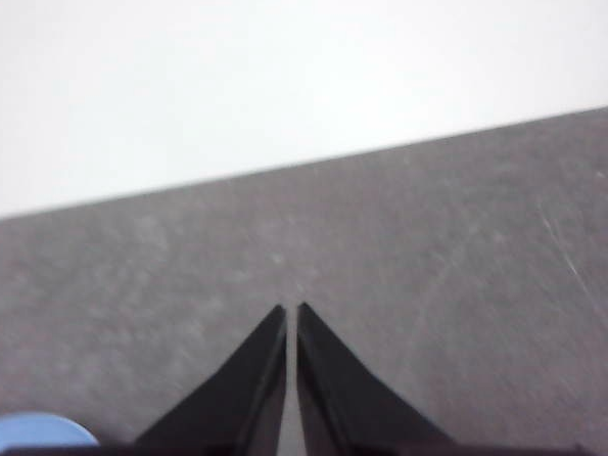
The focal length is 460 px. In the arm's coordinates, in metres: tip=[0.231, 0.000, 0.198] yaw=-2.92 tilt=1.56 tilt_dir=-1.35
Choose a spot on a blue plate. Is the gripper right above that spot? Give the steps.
Blue plate: pixel (19, 434)
Going straight down, the gripper lands: below the image
Gap right in the image ≈ -0.237 m
Gap up in the image ≈ 0.147 m
Image right, in the arm's axes = (cos(yaw), sin(yaw)) = (cos(-2.92), sin(-2.92)) = (-0.976, -0.220)
Image up, in the arm's axes = (-sin(yaw), cos(yaw)) = (0.220, -0.976)
Move = gap right × image right + gap up × image up = -0.237 × (-0.976, -0.220) + 0.147 × (0.220, -0.976) = (0.264, -0.091) m
New position = tip + move = (0.231, 0.000) + (0.264, -0.091) = (0.495, -0.091) m
Distance to move = √(0.264² + (-0.091)²) = 0.279 m
Lined up (within 0.02 m)? 0.279 ≥ 0.02, so no
